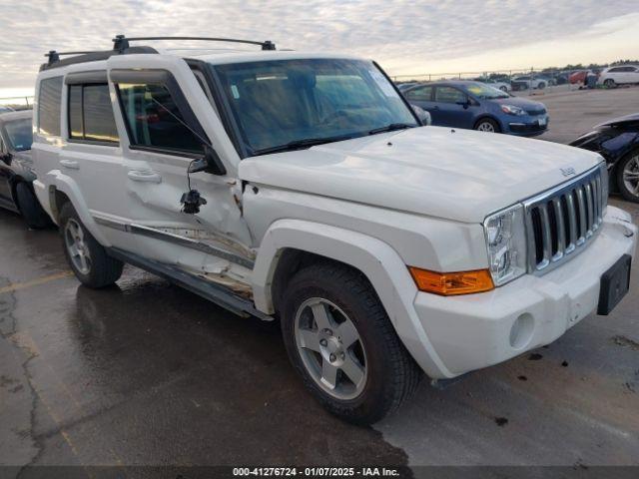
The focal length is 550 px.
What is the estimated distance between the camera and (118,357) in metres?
3.93

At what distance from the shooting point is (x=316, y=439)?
2.88 m

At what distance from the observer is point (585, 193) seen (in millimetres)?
3076

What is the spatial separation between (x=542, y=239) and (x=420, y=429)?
1.18 metres

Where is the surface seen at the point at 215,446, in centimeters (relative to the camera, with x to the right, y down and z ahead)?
(-55, 109, 288)

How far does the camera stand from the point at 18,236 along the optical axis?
7.67 metres

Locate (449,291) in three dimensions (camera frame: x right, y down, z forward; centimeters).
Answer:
(57, 23, 240)

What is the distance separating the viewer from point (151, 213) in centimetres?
400

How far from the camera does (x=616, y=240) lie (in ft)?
10.5

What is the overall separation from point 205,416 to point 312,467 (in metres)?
0.79

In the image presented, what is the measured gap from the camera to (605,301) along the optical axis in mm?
2787

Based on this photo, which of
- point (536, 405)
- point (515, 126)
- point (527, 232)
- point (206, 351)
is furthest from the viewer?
point (515, 126)

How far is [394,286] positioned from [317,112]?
163 cm

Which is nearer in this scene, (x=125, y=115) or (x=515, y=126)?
(x=125, y=115)

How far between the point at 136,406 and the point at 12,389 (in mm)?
964

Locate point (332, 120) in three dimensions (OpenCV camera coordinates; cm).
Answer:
(9, -80, 366)

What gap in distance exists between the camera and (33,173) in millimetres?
7617

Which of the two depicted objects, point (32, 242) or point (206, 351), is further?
point (32, 242)

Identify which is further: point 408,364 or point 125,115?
point 125,115

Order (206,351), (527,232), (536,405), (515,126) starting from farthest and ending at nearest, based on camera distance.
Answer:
1. (515,126)
2. (206,351)
3. (536,405)
4. (527,232)

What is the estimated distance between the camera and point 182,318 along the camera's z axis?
14.8 ft

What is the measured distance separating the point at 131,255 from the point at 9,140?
5.21 metres

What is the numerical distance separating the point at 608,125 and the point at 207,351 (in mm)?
5989
